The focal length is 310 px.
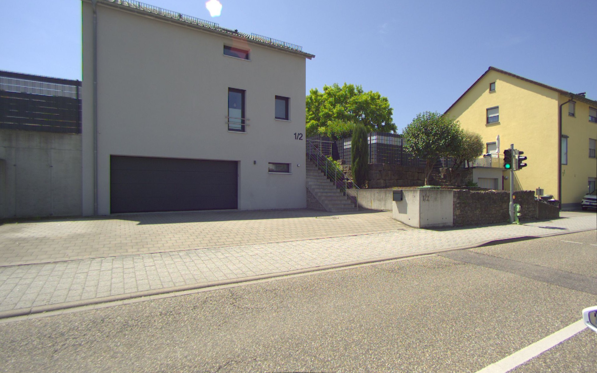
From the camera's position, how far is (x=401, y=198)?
36.1ft

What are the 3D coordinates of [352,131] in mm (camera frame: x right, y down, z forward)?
(2815, -2987, 16552)

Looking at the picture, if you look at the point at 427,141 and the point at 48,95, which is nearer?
the point at 48,95

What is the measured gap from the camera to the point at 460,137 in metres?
14.7

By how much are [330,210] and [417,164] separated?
9367 millimetres

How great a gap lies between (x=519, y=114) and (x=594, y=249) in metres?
18.0

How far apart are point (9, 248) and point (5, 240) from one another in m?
0.69

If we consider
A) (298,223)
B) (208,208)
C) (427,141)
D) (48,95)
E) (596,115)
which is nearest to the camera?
(298,223)

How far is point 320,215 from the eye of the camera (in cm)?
1111

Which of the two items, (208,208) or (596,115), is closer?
(208,208)

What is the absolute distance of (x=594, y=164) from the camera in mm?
24657

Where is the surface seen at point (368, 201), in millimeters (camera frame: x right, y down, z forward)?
(3309, 599, 14915)

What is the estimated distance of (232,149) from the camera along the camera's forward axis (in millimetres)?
13508

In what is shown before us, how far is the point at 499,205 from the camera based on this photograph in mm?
13362

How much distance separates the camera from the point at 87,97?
1079 centimetres

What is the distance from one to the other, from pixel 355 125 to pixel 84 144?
39.5ft

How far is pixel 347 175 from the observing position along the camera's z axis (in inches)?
716

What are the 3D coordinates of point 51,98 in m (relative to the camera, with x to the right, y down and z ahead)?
(-8.54, -2.99, 10.51)

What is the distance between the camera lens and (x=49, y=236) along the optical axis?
6390 millimetres

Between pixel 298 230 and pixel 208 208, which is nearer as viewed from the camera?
pixel 298 230

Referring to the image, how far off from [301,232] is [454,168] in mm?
12014

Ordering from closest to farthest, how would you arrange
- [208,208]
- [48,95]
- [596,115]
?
[48,95]
[208,208]
[596,115]

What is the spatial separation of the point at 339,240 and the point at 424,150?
922cm
